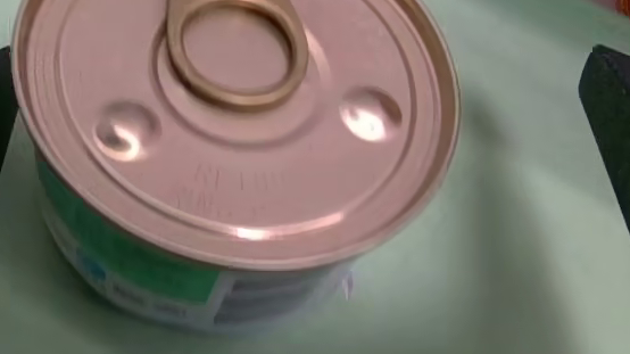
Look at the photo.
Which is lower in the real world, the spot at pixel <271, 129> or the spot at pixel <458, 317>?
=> spot at pixel <458, 317>
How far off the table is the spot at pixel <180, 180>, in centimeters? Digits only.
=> 3.9
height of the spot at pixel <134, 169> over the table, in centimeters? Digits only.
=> 3.8
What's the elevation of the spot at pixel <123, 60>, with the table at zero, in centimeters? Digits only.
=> 3.9
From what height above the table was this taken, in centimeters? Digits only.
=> 12.4
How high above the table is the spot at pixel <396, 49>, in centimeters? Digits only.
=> 3.9
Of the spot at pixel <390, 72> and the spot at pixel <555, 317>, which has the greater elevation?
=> spot at pixel <390, 72>
